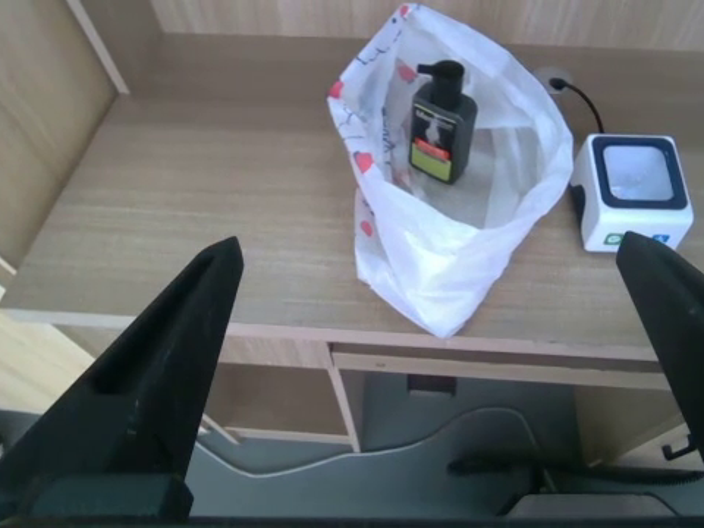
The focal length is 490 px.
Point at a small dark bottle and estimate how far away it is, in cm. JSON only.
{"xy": [443, 107], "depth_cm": 47.8}
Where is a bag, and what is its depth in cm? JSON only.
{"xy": [439, 232], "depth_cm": 37.5}
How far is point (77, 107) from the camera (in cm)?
58.5
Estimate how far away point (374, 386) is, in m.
1.156
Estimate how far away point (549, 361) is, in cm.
52.8
